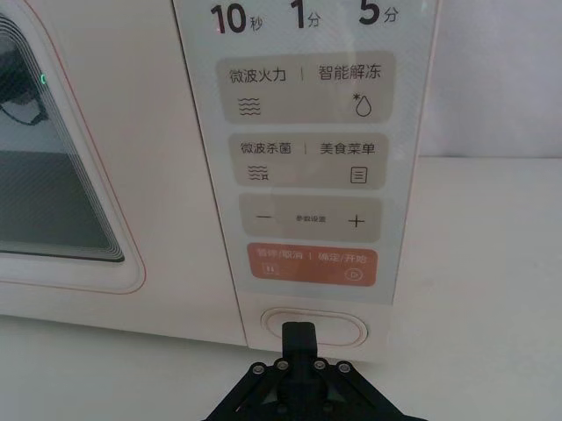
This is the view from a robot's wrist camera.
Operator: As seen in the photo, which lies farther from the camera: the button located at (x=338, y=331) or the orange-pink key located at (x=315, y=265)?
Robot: The button
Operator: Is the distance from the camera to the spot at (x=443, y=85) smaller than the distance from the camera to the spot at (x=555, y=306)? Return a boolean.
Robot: False
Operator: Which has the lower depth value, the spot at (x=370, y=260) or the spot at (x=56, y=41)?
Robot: The spot at (x=56, y=41)
